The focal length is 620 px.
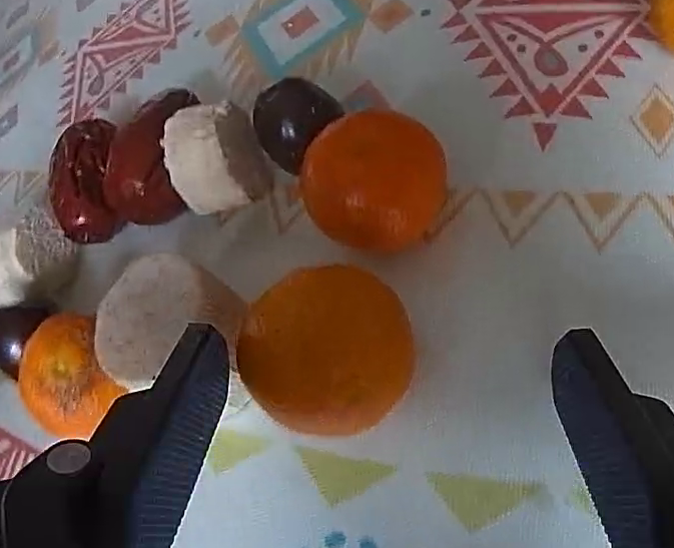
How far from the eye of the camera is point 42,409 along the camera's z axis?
14.1 centimetres

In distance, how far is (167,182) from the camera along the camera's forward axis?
0.165 m

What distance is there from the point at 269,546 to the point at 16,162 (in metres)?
0.196

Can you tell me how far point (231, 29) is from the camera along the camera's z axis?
22.8 cm

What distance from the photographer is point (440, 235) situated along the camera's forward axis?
0.503ft

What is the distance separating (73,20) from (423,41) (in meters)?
0.204

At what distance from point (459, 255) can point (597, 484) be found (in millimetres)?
72

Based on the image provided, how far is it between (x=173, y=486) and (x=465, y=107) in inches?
5.08

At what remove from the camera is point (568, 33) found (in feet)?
0.554

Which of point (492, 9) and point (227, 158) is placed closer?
point (227, 158)

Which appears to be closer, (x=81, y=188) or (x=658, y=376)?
(x=658, y=376)

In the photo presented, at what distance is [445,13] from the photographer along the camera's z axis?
0.191 meters

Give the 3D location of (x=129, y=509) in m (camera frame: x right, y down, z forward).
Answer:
(-0.027, 0.032, 0.074)

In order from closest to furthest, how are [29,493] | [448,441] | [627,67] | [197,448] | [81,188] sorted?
1. [29,493]
2. [197,448]
3. [448,441]
4. [627,67]
5. [81,188]

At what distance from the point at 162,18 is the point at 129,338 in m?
0.177

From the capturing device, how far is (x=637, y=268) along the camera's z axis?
13.0 cm

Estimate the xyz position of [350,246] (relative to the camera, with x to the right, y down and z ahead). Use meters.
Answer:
(0.003, -0.007, 0.161)

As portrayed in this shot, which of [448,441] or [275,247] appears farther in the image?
[275,247]

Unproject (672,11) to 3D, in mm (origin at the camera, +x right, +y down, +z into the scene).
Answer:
(87, -66, 132)

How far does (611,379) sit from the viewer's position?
9.5 centimetres

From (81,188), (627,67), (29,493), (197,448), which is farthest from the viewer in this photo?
(81,188)

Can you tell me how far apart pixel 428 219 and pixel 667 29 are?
8.4 centimetres

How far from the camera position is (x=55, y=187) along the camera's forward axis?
180 millimetres
